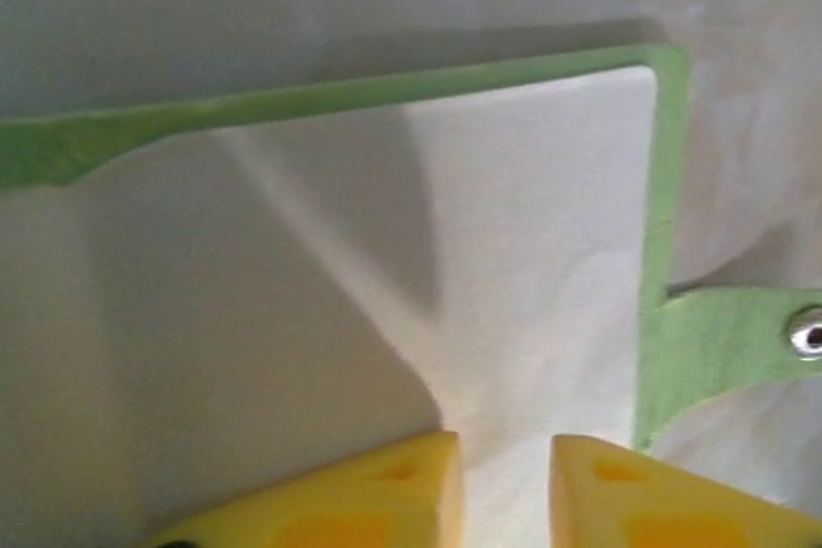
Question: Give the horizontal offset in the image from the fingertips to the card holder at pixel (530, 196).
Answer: right: 3 mm

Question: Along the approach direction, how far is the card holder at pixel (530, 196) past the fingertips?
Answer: 15 mm

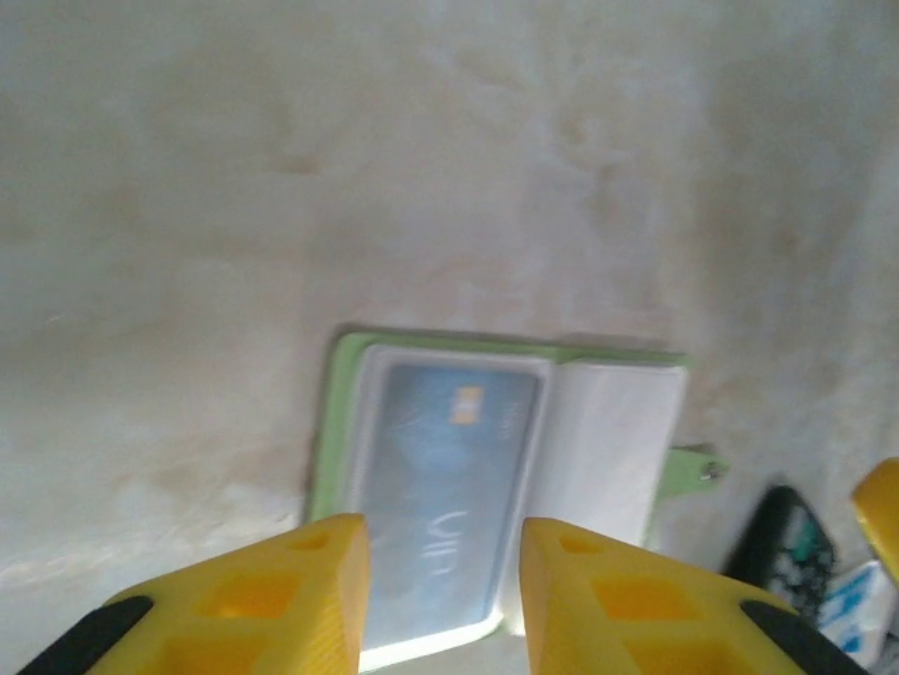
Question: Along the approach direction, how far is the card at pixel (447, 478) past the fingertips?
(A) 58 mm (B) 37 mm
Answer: (A) 58 mm

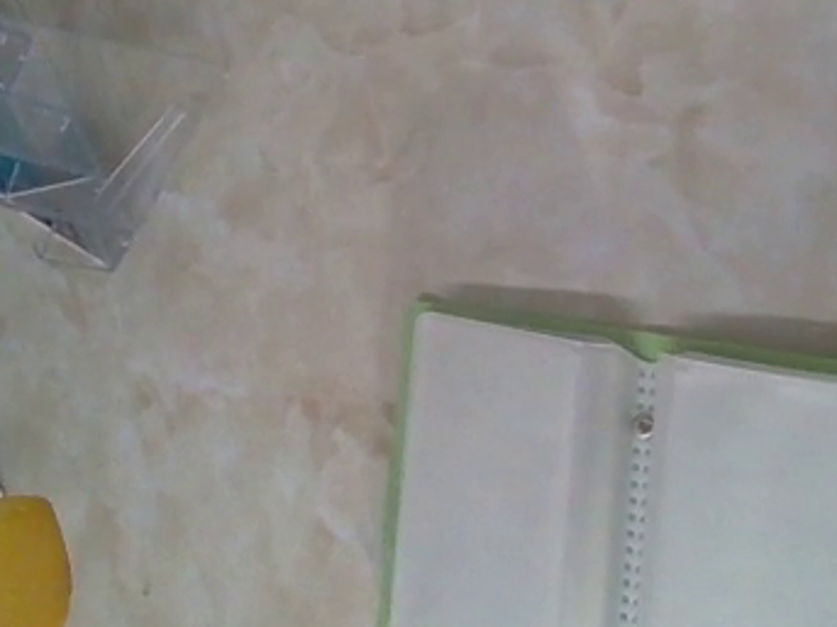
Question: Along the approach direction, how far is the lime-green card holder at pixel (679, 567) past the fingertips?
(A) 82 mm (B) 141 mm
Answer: (A) 82 mm

